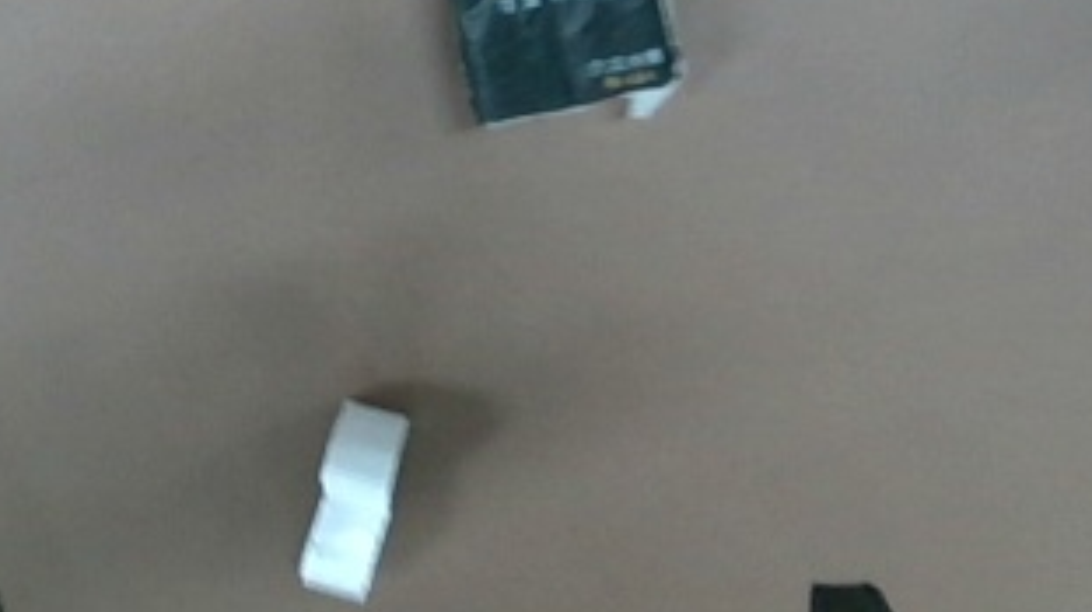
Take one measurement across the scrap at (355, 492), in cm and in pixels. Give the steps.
Real size ≈ 5.1 cm
Endpoints: (334, 595), (374, 407)
Size in pixels = √((374 − 334)² + (595 − 407)²) = 192 px
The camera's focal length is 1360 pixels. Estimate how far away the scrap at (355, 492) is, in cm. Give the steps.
Distance = focal length × real size ÷ size in pixels = 1360 × 5.1 ÷ 192 = 36.1 cm
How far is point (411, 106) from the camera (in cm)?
36.6
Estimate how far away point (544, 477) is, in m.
0.384
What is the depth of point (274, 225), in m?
0.374
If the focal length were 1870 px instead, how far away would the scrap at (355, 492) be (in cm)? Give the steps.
Distance = focal length × real size ÷ size in pixels = 1870 × 5.1 ÷ 192 = 49.7 cm
